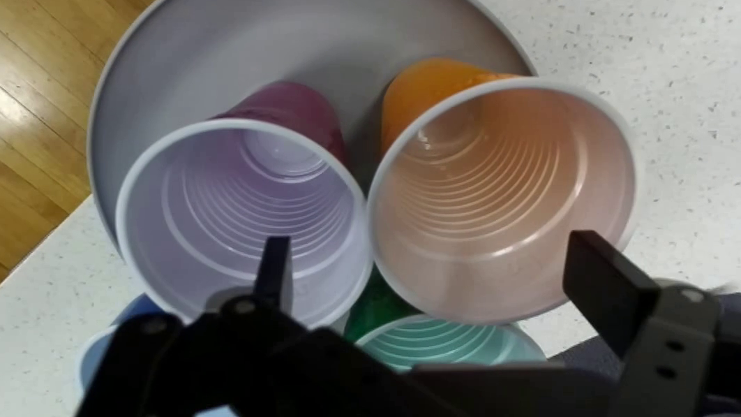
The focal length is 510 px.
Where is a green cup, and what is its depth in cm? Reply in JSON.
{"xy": [407, 339], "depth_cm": 27.2}
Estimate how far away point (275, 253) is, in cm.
14.5
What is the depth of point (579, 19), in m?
0.255
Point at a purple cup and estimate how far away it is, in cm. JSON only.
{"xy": [243, 179], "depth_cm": 27.9}
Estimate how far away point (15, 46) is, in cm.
115.4
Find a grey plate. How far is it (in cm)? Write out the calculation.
Pixel: (320, 19)
Endpoints: (91, 115), (505, 30)
Span in the image = sqrt((505 - 91)^2 + (115 - 30)^2) = 423 px
True span ≈ 21.8 cm
Distance from the camera = focal length * true span / span in the image = 510 * 21.8 / 423 = 26.3 cm
